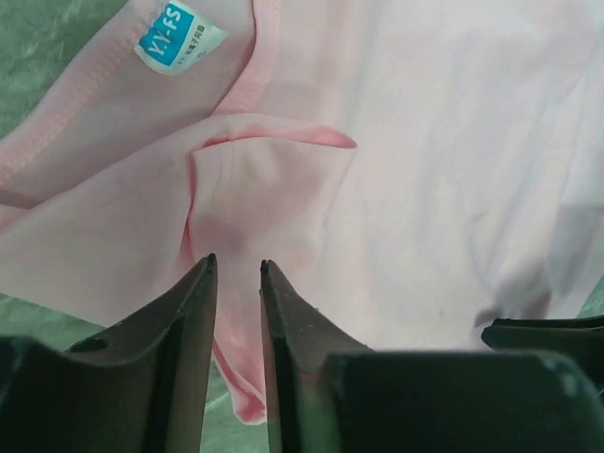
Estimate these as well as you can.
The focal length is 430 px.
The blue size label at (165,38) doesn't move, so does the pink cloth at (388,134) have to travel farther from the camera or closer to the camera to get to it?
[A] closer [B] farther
A
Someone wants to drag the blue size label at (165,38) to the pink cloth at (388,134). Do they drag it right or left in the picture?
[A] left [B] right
B
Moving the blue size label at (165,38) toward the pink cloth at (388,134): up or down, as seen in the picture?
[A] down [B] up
A
